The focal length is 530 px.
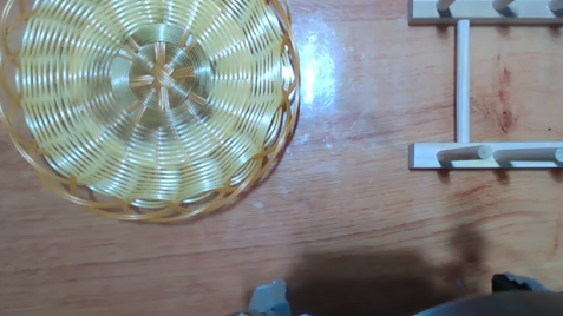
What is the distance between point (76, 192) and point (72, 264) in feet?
0.234

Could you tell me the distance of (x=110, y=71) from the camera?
420 millimetres

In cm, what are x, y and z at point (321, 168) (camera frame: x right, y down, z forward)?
(3.2, 0.8, 42.6)

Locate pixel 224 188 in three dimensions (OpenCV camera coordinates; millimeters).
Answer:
(-42, 22, 398)

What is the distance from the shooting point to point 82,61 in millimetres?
418

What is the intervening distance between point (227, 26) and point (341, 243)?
193 millimetres

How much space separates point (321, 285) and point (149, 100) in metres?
0.200

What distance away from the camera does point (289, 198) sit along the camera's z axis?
427mm

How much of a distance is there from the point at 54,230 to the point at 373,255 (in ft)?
0.838

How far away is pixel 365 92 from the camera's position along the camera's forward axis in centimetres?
42.5

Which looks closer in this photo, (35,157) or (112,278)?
(35,157)

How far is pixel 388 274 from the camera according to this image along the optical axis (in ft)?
1.395

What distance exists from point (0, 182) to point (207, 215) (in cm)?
16.6

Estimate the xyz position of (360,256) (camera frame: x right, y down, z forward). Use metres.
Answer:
(0.063, 0.079, 0.426)

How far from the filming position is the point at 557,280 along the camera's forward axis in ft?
1.388

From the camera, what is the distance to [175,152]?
0.418 metres

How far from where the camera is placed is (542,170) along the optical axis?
16.59 inches

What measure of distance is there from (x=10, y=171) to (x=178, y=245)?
14.6 centimetres

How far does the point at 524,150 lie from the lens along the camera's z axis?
35.5cm

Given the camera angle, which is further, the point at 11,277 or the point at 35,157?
the point at 11,277
